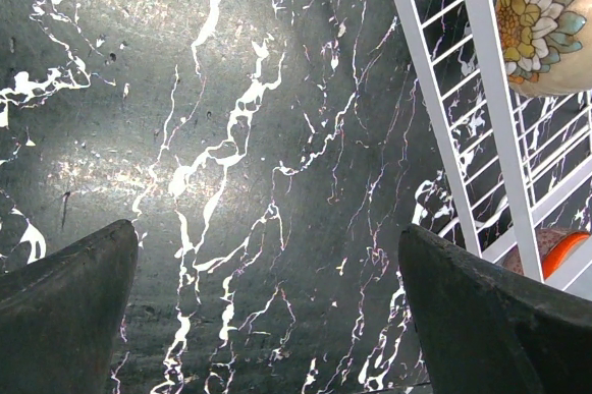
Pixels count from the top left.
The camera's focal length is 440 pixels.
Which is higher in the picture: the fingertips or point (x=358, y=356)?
The fingertips.
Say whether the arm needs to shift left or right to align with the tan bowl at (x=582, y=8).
Right.
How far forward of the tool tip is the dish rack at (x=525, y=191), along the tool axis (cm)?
Roughly 7.7 cm.
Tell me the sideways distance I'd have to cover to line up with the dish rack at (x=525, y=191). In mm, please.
152 mm to the right.
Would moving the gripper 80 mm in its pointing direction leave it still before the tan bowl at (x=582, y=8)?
Yes.
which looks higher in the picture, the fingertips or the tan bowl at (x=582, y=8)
The tan bowl at (x=582, y=8).
